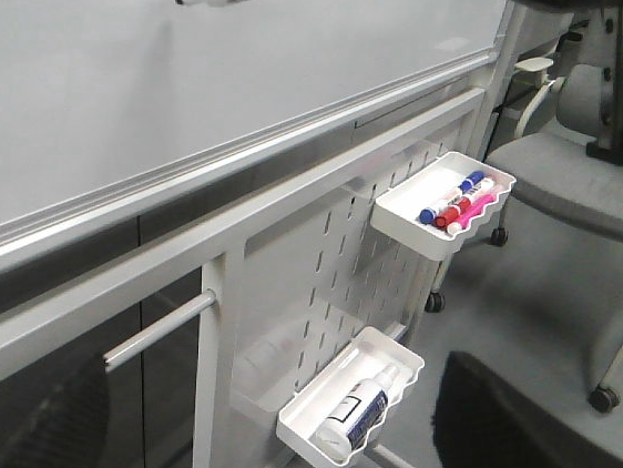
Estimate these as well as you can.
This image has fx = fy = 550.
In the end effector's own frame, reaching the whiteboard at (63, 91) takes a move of 3.2 inches to the left, 1.9 inches up and 4.9 inches forward.
